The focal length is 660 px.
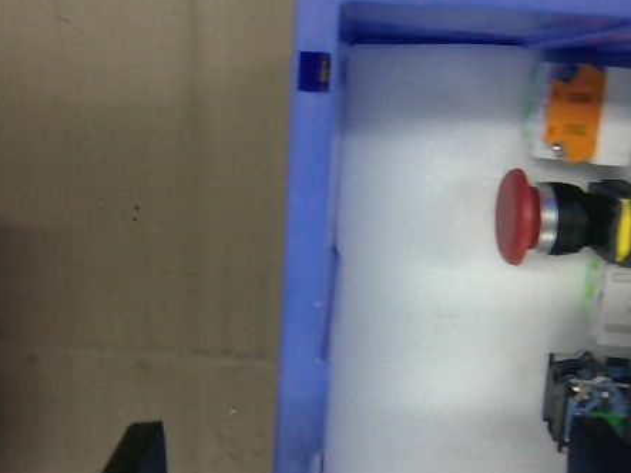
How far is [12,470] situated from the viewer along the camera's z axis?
0.365 m

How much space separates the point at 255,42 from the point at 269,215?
0.268 ft

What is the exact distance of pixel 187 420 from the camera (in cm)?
34.9

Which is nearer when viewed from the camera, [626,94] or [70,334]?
[626,94]

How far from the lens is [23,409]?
355 millimetres

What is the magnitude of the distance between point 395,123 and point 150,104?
11.7 centimetres

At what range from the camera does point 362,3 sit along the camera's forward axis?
161mm

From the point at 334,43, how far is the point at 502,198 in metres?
0.131

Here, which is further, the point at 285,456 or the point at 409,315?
the point at 409,315

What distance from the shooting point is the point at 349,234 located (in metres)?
0.286

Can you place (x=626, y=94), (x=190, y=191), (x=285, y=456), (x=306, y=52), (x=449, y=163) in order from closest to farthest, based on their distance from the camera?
1. (x=306, y=52)
2. (x=285, y=456)
3. (x=626, y=94)
4. (x=449, y=163)
5. (x=190, y=191)

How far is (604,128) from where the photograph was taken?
0.231m

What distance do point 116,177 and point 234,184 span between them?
5.8 cm

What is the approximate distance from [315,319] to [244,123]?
0.491ft

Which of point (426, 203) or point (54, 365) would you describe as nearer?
point (426, 203)

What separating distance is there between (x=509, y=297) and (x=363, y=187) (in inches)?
3.15

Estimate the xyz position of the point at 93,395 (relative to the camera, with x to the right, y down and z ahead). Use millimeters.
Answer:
(-116, 83, 349)

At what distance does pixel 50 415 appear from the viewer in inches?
13.95

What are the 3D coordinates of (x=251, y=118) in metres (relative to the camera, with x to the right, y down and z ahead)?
(-0.030, -0.055, 0.306)

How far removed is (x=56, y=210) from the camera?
1.064ft

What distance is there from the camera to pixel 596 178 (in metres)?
0.273

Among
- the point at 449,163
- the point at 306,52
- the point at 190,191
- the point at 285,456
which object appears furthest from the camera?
the point at 190,191

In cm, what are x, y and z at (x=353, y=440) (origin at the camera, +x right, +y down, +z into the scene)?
(1.8, 9.4, 31.0)
